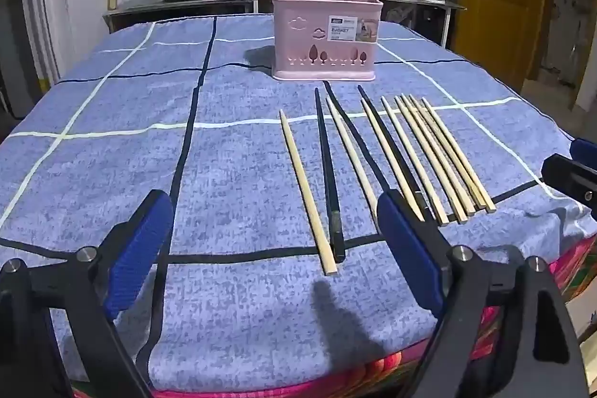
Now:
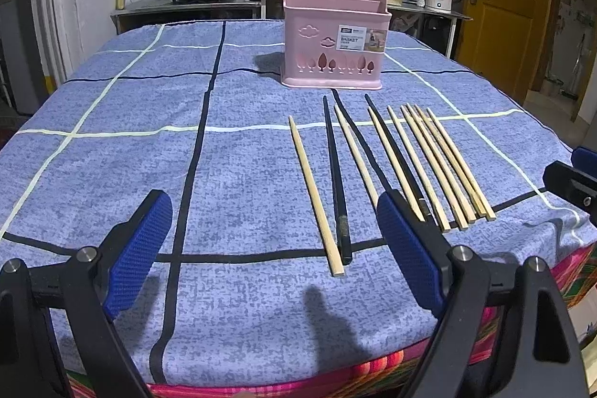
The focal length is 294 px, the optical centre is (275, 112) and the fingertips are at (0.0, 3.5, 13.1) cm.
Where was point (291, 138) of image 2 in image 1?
[282, 132]
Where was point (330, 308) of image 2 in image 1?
[323, 309]
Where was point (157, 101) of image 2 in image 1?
[147, 99]
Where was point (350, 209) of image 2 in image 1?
[343, 204]
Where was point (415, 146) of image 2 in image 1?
[411, 137]
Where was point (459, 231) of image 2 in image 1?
[458, 224]
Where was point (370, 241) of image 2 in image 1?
[364, 237]
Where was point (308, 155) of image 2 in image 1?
[299, 149]
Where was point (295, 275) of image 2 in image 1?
[286, 275]
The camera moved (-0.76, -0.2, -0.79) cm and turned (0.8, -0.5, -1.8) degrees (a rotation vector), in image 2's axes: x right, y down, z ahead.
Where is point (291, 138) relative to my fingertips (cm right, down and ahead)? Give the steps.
Match in image 1: (282, 132)
Lens distortion: small
With the camera's turn undone = (282, 132) rotated by (-0.8, 0.5, 1.8) degrees = (284, 136)
Shift in x = 284 - 291 = -7 px, too small to triangulate
Depth ~ 29.4 cm
Right of the camera = (x - centre x) * depth / focal length = (291 - 275) * 29.4 / 294 = 1.6 cm
Down from the camera = (y - centre y) * depth / focal length = (138 - 112) * 29.4 / 294 = 2.6 cm
Offset = (right, down, depth) - fingertips = (1.6, 2.6, 29.4) - (0.0, 3.5, 13.1) = (1.6, -0.9, 16.3) cm
If I closed now, would that point be between the fingertips? no
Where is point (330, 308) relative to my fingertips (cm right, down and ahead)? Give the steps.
Match in image 1: (323, 309)
Lens distortion: too large to triangulate
Depth ~ 13.8 cm
Right of the camera ~ 3.1 cm
Down from the camera ~ 11.1 cm
Offset = (right, down, depth) - fingertips = (3.1, 11.1, 13.8) - (0.0, 3.5, 13.1) = (3.1, 7.6, 0.7) cm
If I closed now, would that point be between the fingertips? no
